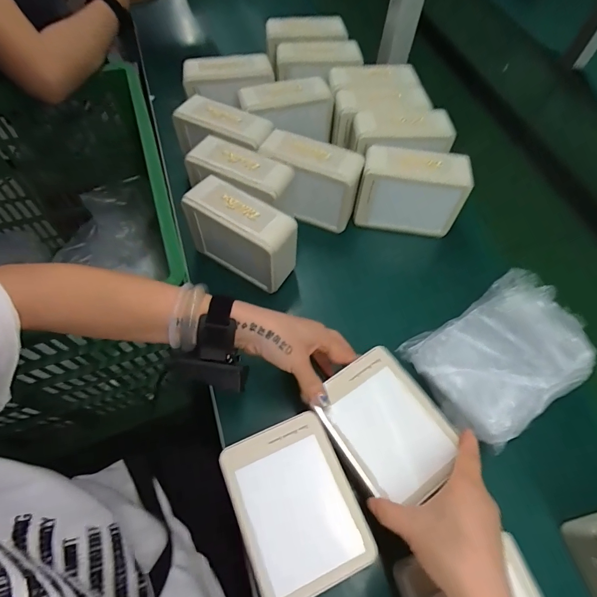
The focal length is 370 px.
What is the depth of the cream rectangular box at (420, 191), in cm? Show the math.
Opposite edges: (361, 178), (470, 193)
True size ≈ 15.7 cm
Apparent size = √((470 - 361)² + (193 - 178)²) = 110 px
Distance = focal length × true size / apparent size = 370 × 15.7 / 110 = 52.8 cm
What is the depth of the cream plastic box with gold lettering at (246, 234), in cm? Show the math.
Opposite edges: (182, 198), (295, 266)
True size ≈ 17.1 cm
Apparent size = √((295 - 182)² + (266 - 198)²) = 132 px
Distance = focal length × true size / apparent size = 370 × 17.1 / 132 = 47.9 cm
